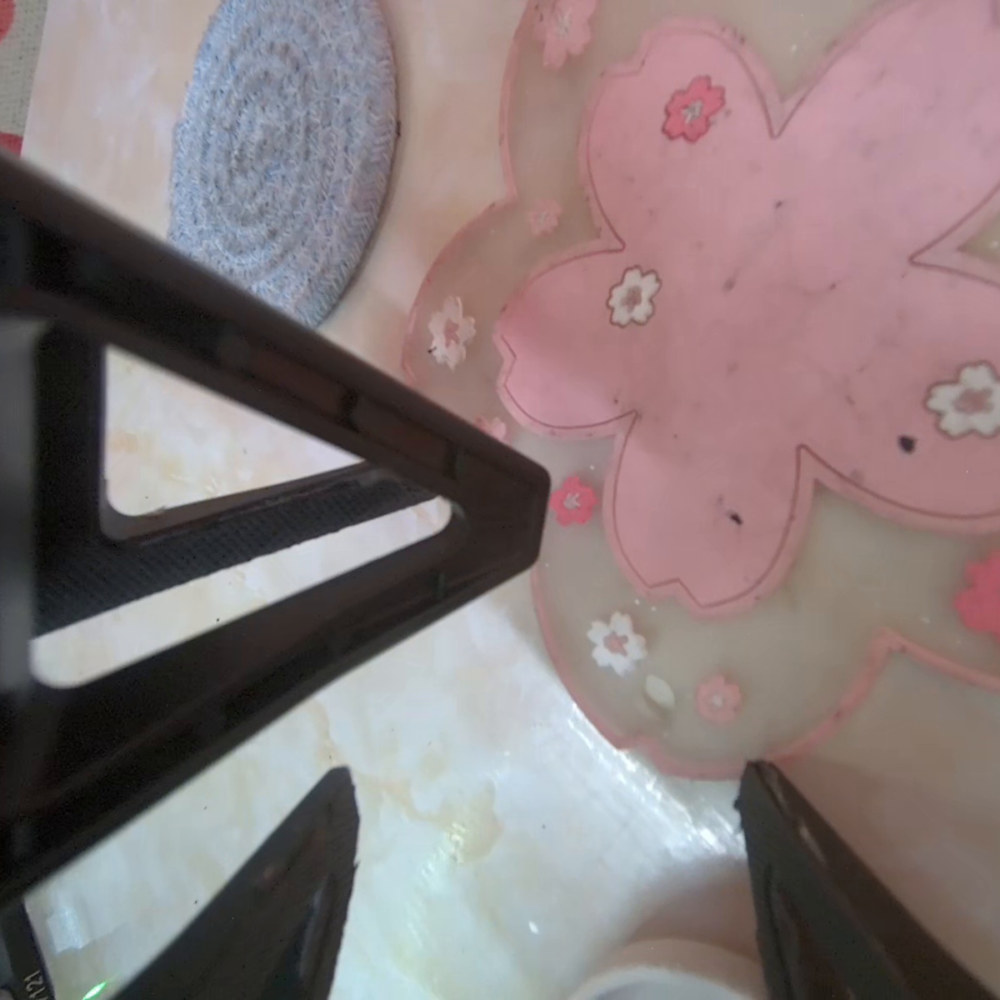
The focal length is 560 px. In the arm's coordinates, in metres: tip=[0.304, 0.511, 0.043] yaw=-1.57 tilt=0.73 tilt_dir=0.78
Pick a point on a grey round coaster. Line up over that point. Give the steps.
Grey round coaster: pixel (282, 165)
Spot straight below the gripper: (594, 751)
Gap right in the picture ~ -0.093 m
Gap up in the picture ~ 0.134 m
Picture right, in the arm's axes = (cos(yaw), sin(yaw)) = (cos(-1.57), sin(-1.57)) = (0.001, -1.000)
Picture up, in the arm's axes = (-sin(yaw), cos(yaw)) = (1.000, 0.001)
Move = gap right * picture right + gap up * picture up = -0.093 * (0.001, -1.000) + 0.134 * (1.000, 0.001) = (0.134, 0.093) m
New position = tip + move = (0.304, 0.511) + (0.134, 0.093) = (0.438, 0.604) m
Distance to move = sqrt(0.134**2 + 0.093**2) = 0.163 m
Lined up already (within 0.02 m)? 0.163 >= 0.02, so no
